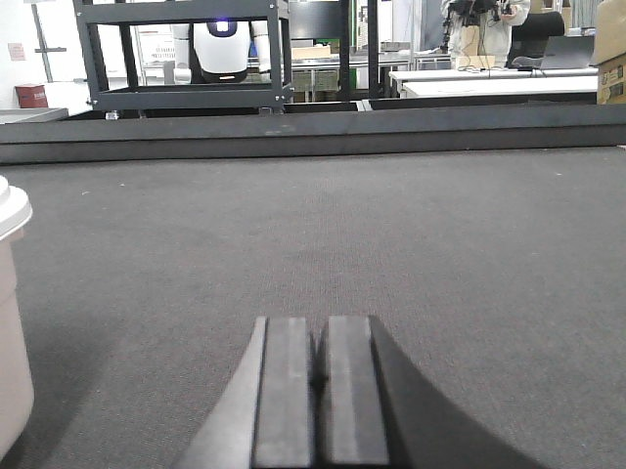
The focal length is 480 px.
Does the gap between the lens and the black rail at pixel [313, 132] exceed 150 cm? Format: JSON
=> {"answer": false}
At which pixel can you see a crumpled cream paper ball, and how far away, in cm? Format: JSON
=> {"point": null, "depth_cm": null}
